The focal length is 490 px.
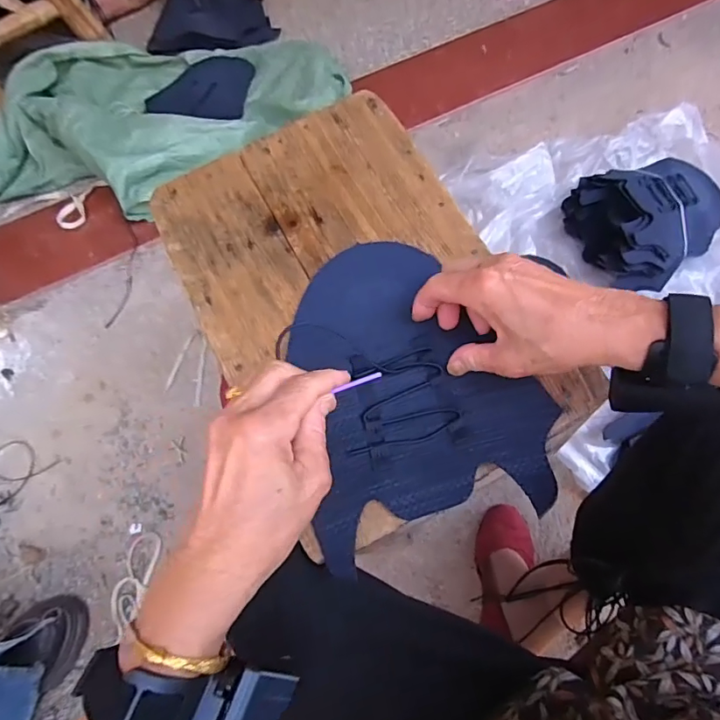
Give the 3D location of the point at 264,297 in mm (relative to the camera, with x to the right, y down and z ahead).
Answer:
(-73, -51, 431)

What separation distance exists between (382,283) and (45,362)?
77.9 cm

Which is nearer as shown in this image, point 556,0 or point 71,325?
point 71,325

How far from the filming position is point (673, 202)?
2.411 ft

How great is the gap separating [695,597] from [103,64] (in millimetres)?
1452

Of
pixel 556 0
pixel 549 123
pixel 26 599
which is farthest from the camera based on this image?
pixel 556 0

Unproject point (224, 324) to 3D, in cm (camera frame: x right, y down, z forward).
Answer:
(-10.5, -2.8, 42.9)

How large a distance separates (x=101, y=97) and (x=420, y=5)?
0.75 m

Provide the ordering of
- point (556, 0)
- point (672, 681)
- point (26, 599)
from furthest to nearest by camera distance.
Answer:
point (556, 0) → point (26, 599) → point (672, 681)

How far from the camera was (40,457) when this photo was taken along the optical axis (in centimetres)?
91.5

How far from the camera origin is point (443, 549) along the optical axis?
712 mm

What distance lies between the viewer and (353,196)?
44.9 cm

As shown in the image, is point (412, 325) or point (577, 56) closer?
point (412, 325)

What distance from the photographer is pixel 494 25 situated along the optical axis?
109.0cm

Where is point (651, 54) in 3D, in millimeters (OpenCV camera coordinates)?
(628, -649, 972)

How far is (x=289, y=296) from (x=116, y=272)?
0.69 metres

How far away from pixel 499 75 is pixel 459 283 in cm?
88.7

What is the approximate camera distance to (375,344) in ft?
1.27

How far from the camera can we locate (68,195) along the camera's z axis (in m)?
1.09

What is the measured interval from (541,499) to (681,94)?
106.3 cm

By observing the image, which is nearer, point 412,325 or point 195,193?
point 412,325

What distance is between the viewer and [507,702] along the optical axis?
357 millimetres

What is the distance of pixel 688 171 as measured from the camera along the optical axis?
78.1cm
